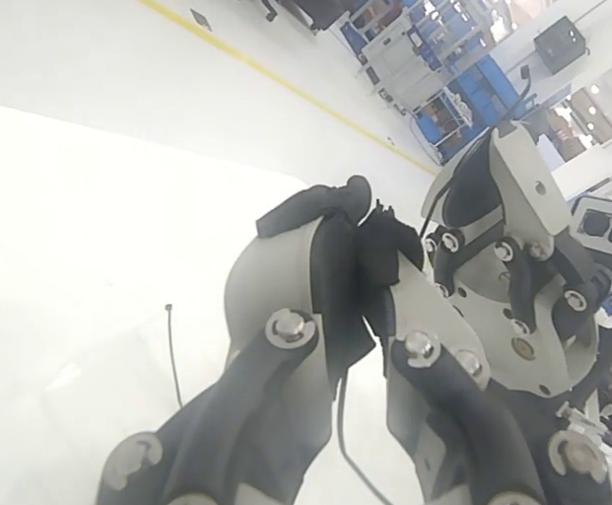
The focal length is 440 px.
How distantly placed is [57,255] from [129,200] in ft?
0.364

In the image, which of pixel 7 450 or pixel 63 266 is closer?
pixel 7 450

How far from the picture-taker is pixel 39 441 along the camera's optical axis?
1.015 feet

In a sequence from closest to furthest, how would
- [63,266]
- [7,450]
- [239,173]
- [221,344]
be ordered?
[7,450] < [63,266] < [221,344] < [239,173]

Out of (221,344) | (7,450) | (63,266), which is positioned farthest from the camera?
(221,344)

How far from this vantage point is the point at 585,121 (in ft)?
20.914

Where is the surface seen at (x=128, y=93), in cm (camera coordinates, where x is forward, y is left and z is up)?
(173.7, 64.7, 60.5)

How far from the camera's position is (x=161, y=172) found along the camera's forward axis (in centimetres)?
54.6

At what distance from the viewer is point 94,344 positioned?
14.60 inches

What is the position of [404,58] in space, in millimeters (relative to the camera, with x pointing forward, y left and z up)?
(5481, -1321, 2535)

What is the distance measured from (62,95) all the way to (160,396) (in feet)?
4.593

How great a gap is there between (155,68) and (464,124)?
492.5 centimetres

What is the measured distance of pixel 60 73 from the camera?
1.524 meters

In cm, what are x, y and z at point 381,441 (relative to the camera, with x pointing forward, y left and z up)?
(57.3, -10.4, -24.4)

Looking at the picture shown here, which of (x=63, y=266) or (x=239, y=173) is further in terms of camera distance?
(x=239, y=173)

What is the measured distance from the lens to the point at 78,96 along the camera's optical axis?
1.525 meters

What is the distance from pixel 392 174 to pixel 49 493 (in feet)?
12.906

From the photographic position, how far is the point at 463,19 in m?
5.259

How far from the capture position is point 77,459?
32.0cm

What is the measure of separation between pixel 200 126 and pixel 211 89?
0.359 m

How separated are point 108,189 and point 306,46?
13.161 feet

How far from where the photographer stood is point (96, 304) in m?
0.392
